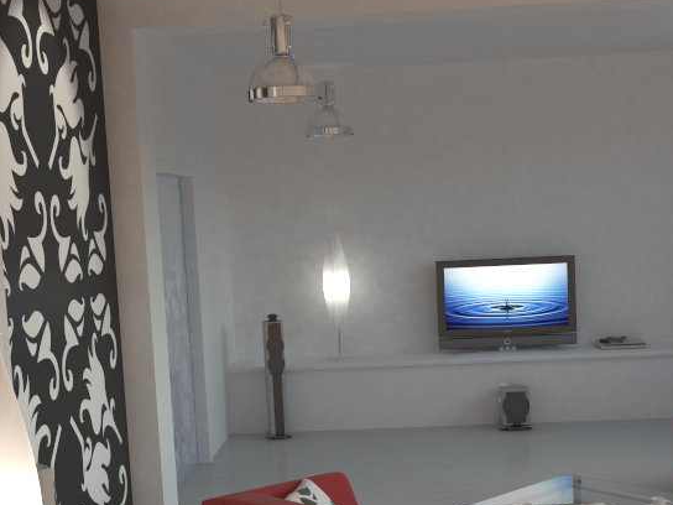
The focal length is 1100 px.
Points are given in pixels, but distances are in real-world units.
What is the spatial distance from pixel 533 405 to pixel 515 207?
1.99 metres

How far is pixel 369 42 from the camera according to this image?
9.28 meters

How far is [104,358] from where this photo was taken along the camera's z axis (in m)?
6.51

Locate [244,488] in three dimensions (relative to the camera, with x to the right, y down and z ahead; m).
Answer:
(-0.72, 1.85, 8.51)

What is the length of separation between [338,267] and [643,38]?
3507mm

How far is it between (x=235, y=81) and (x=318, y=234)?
5.68 feet

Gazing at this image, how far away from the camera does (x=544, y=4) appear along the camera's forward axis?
21.8 feet

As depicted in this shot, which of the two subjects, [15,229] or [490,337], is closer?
[15,229]

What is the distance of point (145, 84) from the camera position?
7085 mm

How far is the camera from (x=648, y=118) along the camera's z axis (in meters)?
10.8

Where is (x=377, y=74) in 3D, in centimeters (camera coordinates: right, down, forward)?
(41, -175, 1099)

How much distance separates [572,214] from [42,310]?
666 cm

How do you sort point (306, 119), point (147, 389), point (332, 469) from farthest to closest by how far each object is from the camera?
1. point (306, 119)
2. point (332, 469)
3. point (147, 389)

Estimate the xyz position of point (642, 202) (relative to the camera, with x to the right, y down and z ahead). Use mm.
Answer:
(3030, -493, 10864)

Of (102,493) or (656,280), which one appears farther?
(656,280)

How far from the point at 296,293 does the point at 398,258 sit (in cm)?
110

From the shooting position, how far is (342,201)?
11066 millimetres

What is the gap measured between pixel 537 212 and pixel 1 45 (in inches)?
267

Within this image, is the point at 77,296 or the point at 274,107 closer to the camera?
the point at 77,296

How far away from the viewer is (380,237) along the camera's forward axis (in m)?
11.1

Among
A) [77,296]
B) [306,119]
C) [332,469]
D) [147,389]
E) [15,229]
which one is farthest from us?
[306,119]

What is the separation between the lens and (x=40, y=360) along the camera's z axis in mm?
5406

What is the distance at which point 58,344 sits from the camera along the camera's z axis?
570cm
